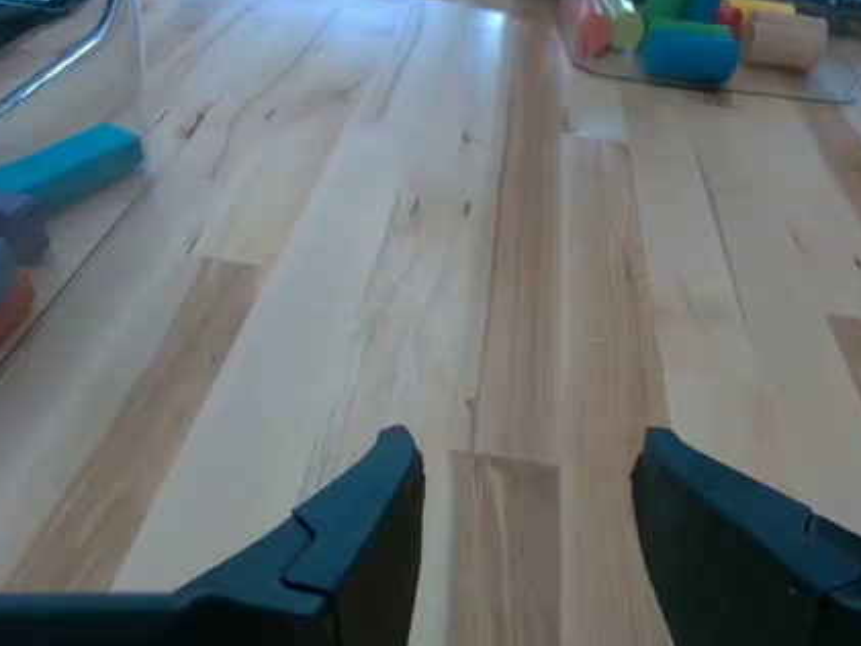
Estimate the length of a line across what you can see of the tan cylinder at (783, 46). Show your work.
Real size ≈ 3.7 cm
Edges: (782, 66), (787, 15)
Apparent size = √((787 − 782)² + (66 − 15)²) = 51 px
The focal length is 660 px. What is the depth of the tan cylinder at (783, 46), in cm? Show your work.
Distance = focal length × real size / apparent size = 660 × 3.7 / 51 = 47.9 cm
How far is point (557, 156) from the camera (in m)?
0.38
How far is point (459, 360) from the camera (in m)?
0.26
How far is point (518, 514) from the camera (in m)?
0.22
